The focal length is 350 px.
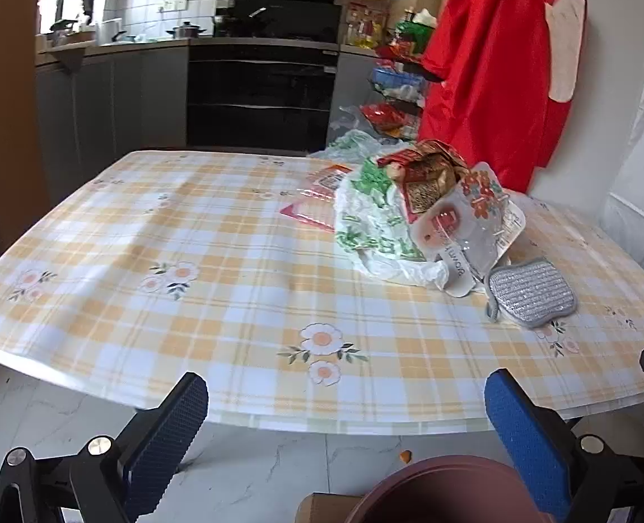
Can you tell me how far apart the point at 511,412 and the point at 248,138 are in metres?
2.197

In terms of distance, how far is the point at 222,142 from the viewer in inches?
80.86

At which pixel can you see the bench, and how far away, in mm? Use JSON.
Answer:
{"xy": [134, 260], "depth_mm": 368}

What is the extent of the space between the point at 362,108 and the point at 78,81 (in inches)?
54.92

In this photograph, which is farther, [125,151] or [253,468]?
[125,151]

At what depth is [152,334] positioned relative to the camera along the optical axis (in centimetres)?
28.3

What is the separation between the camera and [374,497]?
27.3 centimetres

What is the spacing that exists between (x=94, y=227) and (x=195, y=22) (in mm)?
2432

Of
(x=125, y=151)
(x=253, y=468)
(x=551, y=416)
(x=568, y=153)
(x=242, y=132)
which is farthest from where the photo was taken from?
(x=242, y=132)

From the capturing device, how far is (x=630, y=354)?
12.39 inches

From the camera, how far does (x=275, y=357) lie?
28.3cm

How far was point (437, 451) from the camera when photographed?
69.1cm

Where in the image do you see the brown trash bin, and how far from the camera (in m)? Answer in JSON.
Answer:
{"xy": [458, 472], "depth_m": 0.312}

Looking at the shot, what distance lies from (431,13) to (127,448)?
1.928 metres

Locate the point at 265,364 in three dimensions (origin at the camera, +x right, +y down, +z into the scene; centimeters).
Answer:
(-4.8, 8.5, 27.5)

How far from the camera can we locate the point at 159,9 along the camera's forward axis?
74.78 inches

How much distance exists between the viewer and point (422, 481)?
31.1 centimetres

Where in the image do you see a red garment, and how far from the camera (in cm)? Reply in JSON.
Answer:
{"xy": [497, 59], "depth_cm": 57.4}

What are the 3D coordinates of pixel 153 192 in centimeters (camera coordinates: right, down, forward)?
(-28.2, -11.5, 51.9)

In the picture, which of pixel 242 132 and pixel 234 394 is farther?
pixel 242 132
